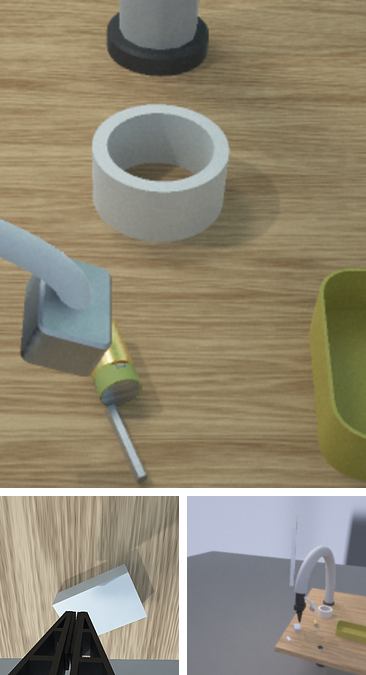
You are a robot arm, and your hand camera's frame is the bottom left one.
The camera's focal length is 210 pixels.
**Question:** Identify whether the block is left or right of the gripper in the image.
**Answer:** right

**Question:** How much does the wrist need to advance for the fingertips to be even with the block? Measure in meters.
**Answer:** ~0.025 m

